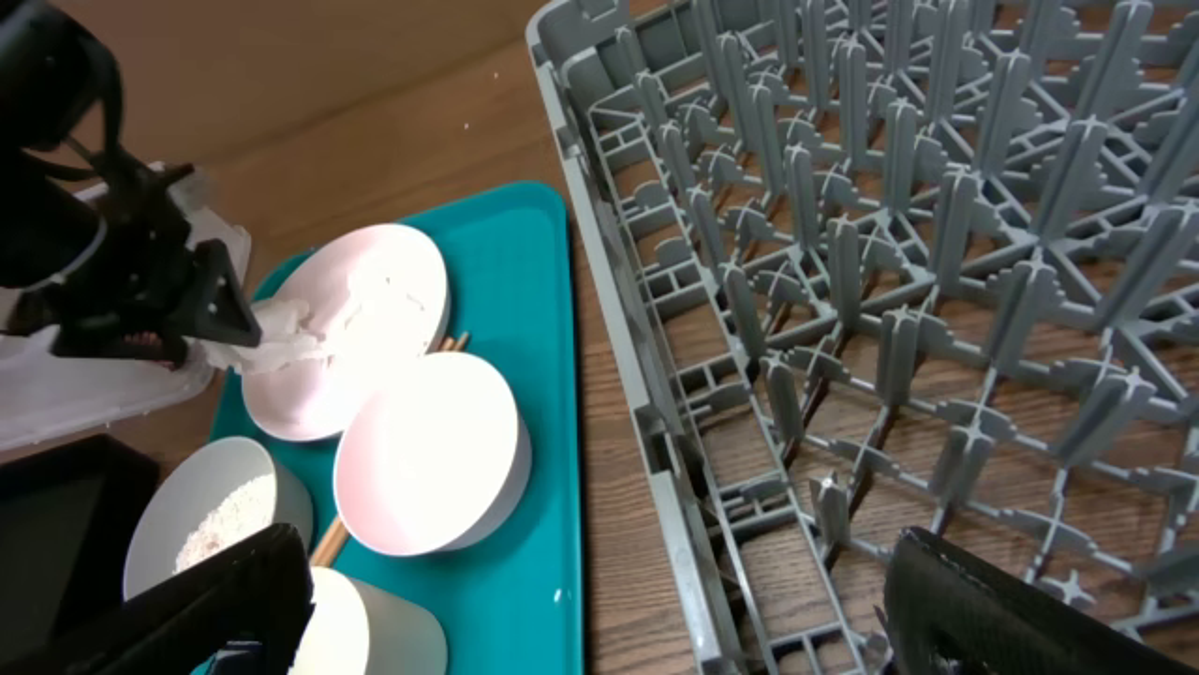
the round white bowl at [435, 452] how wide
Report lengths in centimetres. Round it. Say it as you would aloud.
Twelve centimetres.
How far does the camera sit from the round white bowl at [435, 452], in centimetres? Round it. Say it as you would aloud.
Thirty-eight centimetres.
